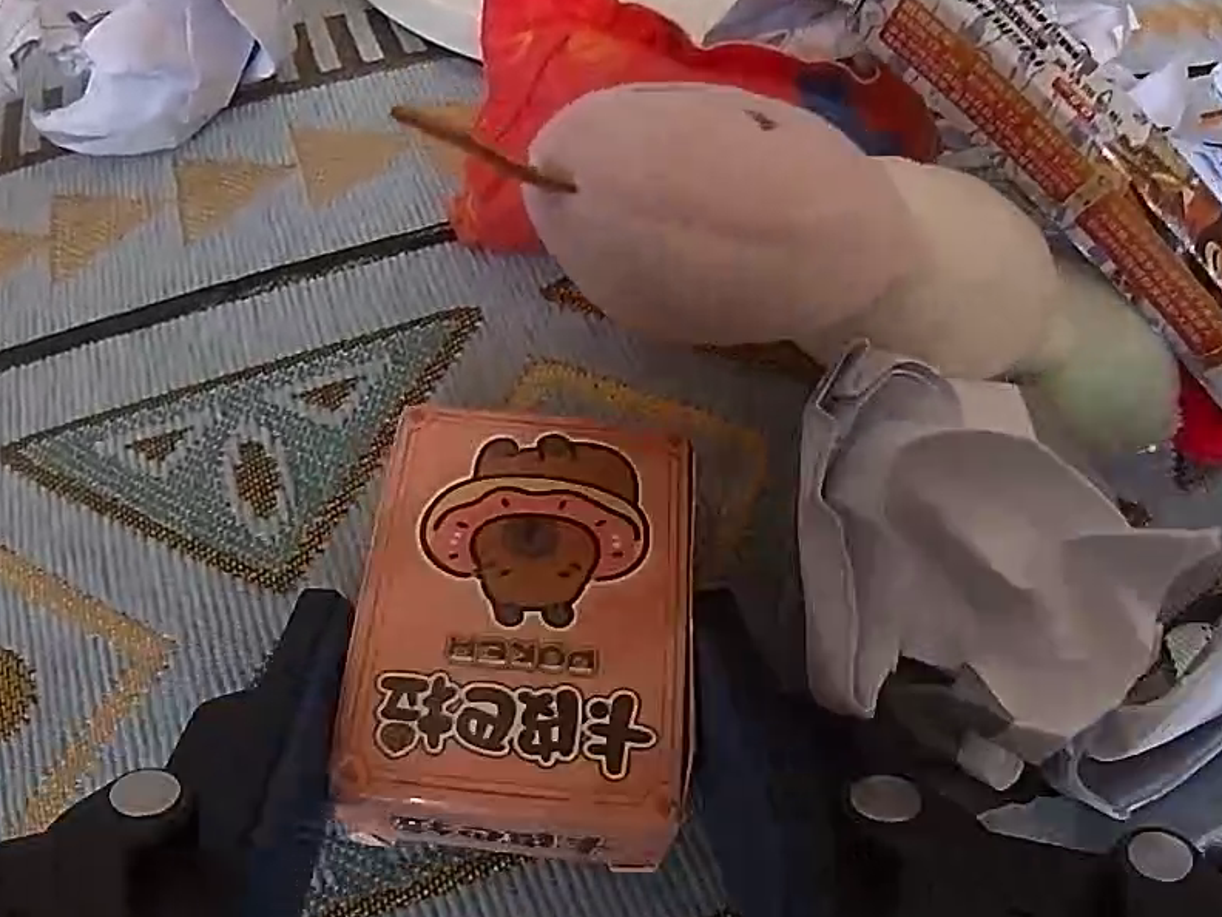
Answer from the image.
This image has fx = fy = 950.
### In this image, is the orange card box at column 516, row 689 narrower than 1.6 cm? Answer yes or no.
No

